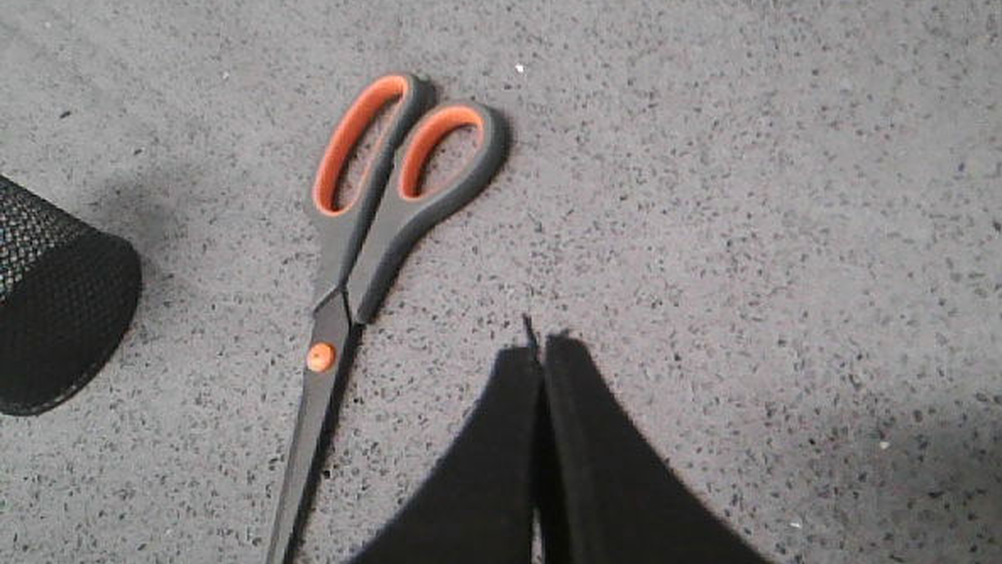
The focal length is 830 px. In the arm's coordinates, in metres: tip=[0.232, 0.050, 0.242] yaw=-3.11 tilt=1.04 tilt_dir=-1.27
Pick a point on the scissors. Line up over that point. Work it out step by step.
Scissors: pixel (364, 232)
Going straight down, the gripper lands at: (762, 562)
Error right in the image ≈ -0.122 m
Error up in the image ≈ 0.123 m
Image right, in the arm's axes = (cos(yaw), sin(yaw)) = (cos(-3.11), sin(-3.11)) = (-1.000, -0.032)
Image up, in the arm's axes = (-sin(yaw), cos(yaw)) = (0.032, -1.000)
Move = error right × image right + error up × image up = -0.122 × (-1.000, -0.032) + 0.123 × (0.032, -1.000) = (0.126, -0.119) m
New position = tip + move = (0.232, 0.050) + (0.126, -0.119) = (0.358, -0.069) m
Distance to move = √(0.126² + (-0.119)²) = 0.173 m
Lined up before moving (within 0.02 m)? 0.173 ≥ 0.02, so no
